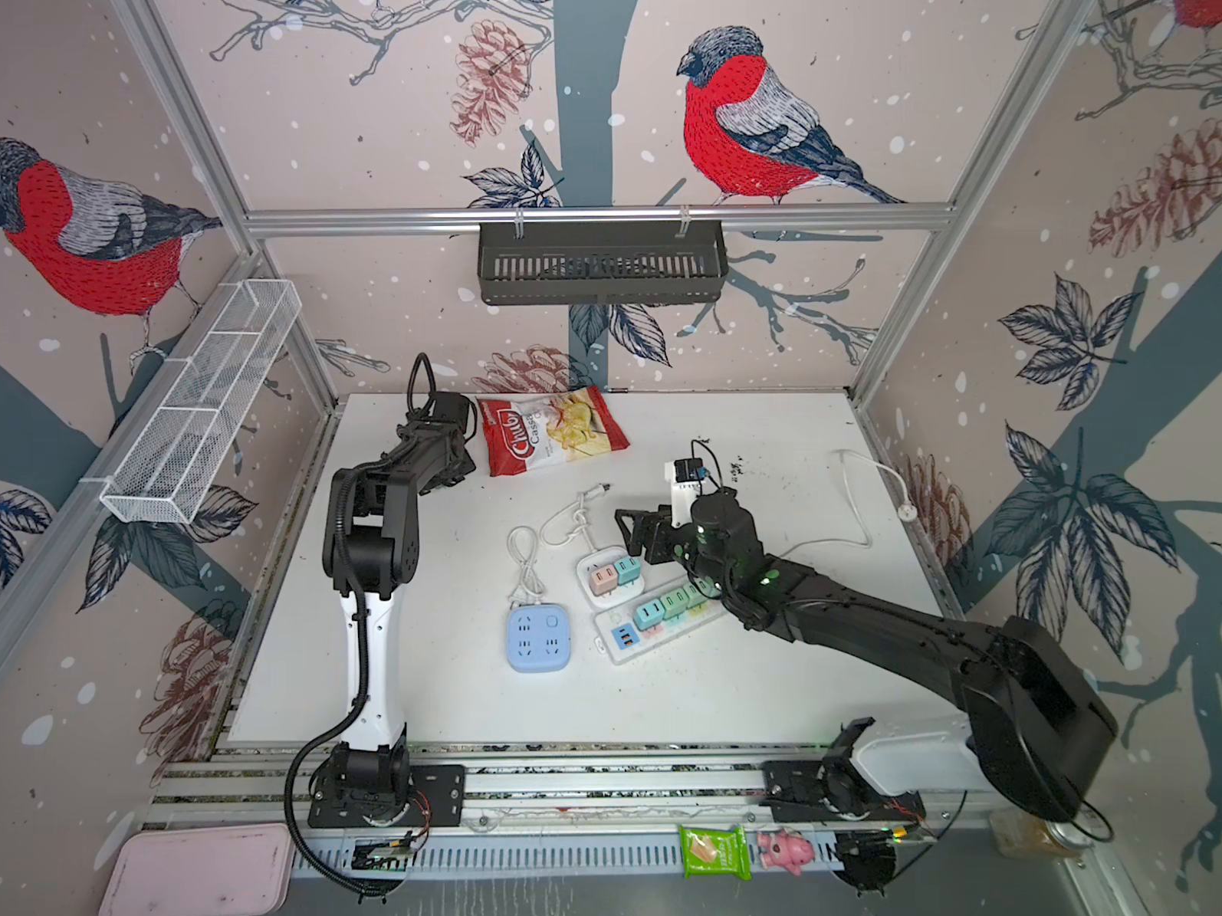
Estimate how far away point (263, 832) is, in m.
0.70
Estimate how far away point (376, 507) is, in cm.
66.4
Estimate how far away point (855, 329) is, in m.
1.16
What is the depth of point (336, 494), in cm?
62.9
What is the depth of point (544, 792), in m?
0.77
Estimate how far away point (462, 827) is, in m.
0.73
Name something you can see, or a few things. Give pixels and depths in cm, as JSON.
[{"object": "pink charger plug", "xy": [602, 582], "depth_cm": 87.5}, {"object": "teal charger beside pink", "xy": [627, 569], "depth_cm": 88.6}, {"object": "green charger plug", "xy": [671, 604], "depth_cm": 84.9}, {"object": "pink pig toy", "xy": [793, 850], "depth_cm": 68.5}, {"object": "white wire shelf", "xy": [249, 326], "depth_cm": 92.0}, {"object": "long white power strip", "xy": [678, 625], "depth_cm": 86.9}]
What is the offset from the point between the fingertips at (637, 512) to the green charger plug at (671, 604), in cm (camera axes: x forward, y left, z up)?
0.2, -5.3, -14.0
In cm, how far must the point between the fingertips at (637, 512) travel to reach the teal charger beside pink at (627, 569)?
10.4
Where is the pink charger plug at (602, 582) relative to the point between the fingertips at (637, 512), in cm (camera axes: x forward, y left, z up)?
2.8, 5.1, -11.3
